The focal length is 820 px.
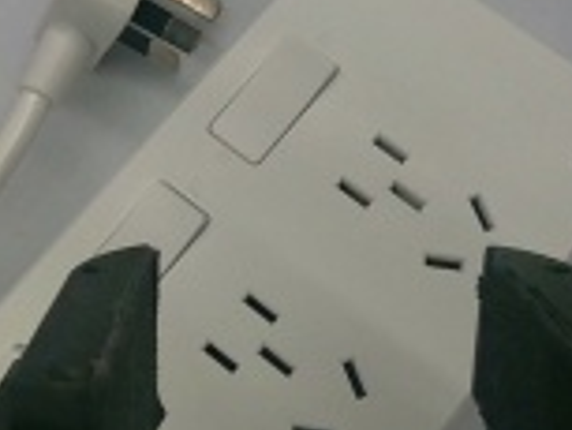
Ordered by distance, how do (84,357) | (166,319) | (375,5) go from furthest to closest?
(375,5) > (166,319) > (84,357)

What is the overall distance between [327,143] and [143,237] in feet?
0.142

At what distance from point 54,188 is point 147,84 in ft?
0.115

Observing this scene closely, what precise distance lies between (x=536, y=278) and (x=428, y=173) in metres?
0.083

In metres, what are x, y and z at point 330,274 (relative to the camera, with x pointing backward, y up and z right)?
(-0.165, -0.012, 0.009)

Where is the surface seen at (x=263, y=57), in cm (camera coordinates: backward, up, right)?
(-17.9, 3.4, -0.5)

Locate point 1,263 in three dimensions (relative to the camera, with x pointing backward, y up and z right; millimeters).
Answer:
(-189, -12, -67)

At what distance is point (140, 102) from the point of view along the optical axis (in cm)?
20.3

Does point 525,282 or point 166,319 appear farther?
point 166,319

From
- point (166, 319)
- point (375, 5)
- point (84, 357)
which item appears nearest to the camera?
point (84, 357)

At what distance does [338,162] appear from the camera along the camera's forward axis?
17.3 cm

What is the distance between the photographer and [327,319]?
16.3cm

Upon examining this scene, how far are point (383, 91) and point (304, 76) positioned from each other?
17 millimetres

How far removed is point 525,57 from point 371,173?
0.043 metres

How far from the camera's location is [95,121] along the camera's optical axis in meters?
0.201

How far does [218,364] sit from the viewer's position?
0.159 meters

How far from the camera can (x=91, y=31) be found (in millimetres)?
180

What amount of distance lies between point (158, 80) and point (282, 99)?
0.141 ft

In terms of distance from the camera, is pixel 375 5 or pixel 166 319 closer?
pixel 166 319

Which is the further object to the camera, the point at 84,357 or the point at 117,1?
the point at 117,1

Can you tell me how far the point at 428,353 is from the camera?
0.161 meters

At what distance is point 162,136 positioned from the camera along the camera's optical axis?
6.81 inches

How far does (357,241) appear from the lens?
16.8 cm
